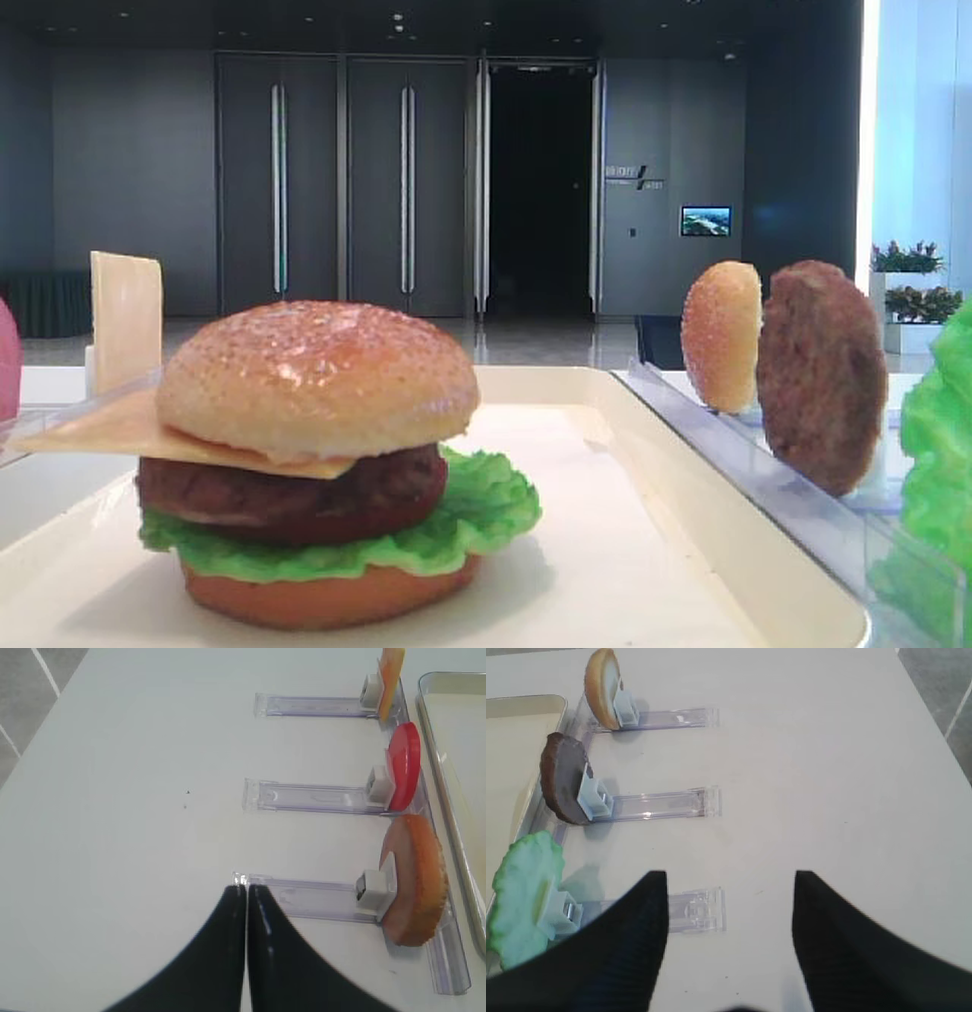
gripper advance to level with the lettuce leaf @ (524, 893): 12.5 centimeters
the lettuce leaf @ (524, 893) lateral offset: Left: 14.7 centimeters
